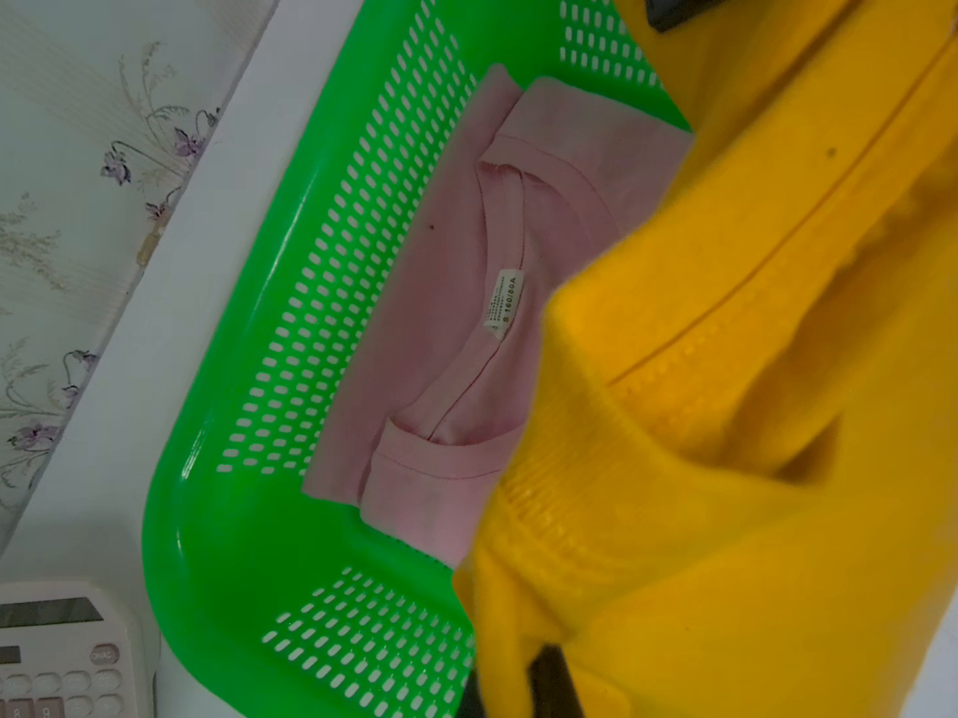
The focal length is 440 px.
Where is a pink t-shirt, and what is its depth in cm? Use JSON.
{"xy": [446, 308], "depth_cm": 26.3}
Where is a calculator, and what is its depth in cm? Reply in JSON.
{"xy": [48, 689], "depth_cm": 26.5}
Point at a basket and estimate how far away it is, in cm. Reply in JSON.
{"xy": [206, 545], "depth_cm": 20.0}
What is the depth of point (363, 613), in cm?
22.7
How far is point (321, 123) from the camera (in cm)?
20.1
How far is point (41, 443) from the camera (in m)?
0.33
